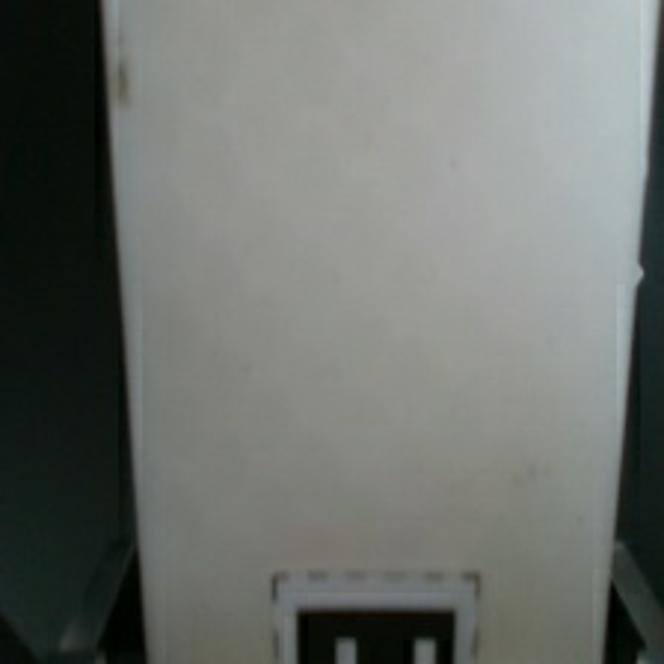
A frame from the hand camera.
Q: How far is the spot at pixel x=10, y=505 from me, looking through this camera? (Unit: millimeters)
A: ~282 millimeters
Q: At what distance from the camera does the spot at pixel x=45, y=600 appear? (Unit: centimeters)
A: ~29.3 centimeters
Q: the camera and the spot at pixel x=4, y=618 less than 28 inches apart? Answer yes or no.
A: Yes
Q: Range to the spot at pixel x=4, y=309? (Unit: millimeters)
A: ~259 millimeters
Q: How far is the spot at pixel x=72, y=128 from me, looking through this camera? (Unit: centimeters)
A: ~24.0 centimeters
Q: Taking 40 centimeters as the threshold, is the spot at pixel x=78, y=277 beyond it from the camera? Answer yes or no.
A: No
